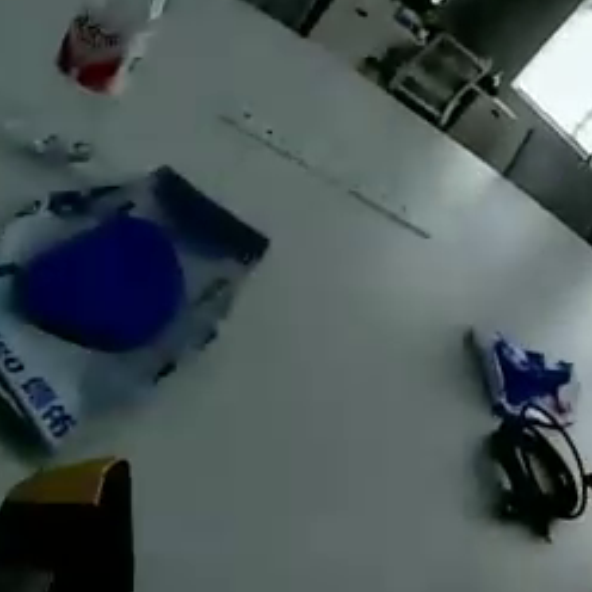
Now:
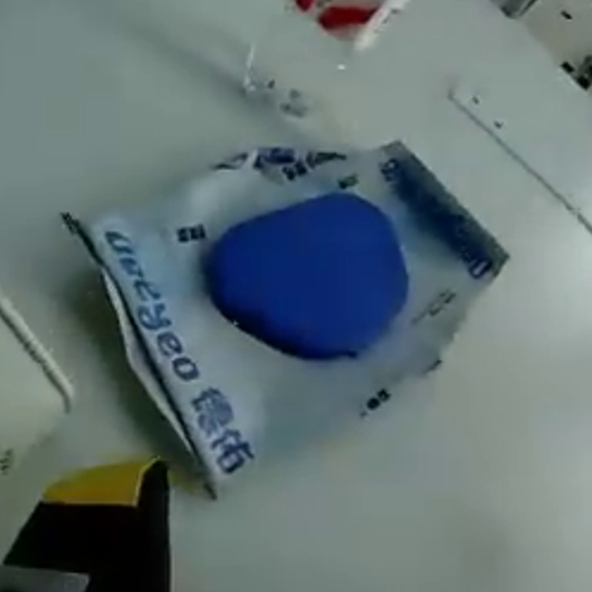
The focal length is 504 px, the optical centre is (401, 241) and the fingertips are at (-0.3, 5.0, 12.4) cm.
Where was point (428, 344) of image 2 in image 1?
[205, 322]
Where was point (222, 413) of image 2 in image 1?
[46, 394]
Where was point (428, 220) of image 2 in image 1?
[196, 225]
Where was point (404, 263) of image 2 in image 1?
[179, 263]
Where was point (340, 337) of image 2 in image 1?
[132, 329]
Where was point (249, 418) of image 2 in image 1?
[68, 396]
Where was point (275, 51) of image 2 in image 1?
[53, 110]
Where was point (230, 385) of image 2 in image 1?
[50, 373]
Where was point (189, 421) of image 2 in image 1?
[23, 401]
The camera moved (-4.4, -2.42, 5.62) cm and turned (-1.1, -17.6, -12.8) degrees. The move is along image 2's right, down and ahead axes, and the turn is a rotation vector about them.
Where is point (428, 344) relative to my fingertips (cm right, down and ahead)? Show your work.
Match in image 1: (205, 322)
Lens distortion: too large to triangulate
Estimated depth: about 23.6 cm
Right of the camera = (x - centre x) * depth / focal length = (428 - 401) * 23.6 / 504 = 1.3 cm
Down from the camera = (y - centre y) * depth / focal length = (344 - 241) * 23.6 / 504 = 4.8 cm
From the fingertips = (right, down, depth) - fingertips = (1.3, 4.8, 23.6) - (-0.3, 5.0, 12.4) = (1.6, -0.2, 11.2) cm
Between the fingers? no
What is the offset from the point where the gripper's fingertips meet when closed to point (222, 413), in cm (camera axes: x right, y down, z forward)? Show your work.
Match in image 1: (46, 394)
Lens distortion: noticeable, but triangulation still works here
Corrected for the turn = (46, 394) rotated by (1.1, 17.6, 12.8) degrees = (222, 308)
Disparity in y = 308 - 413 = -105 px
Pixels from centre = 308 - 241 = 67 px
Depth = (focal length * move down - pixels from centre * move ahead) / disparity = (504 * (-2.42) - 67 * 5.62) / (-105) = (-1219.68 - 376.54) / (-105) = -1596.22 / (-105) = 15.2 cm
Right of the camera: about -5.9 cm
Down from the camera: about 5.7 cm
From the fingertips = (right, down, depth) - fingertips = (-5.9, 5.7, 15.2) - (-0.3, 5.0, 12.4) = (-5.6, 0.7, 2.8) cm
Between the fingers? no
